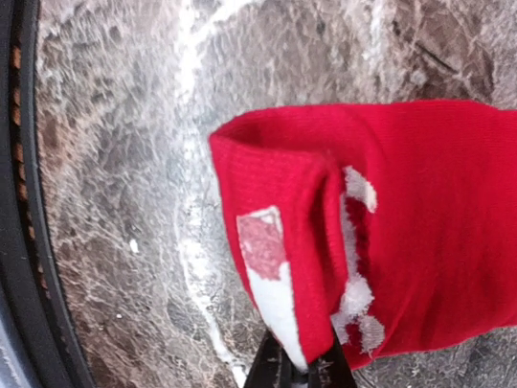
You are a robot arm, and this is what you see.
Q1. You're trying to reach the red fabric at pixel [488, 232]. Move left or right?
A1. right

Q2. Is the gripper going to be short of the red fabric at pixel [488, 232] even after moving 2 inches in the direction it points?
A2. no

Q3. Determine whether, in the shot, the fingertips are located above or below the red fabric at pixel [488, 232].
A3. below

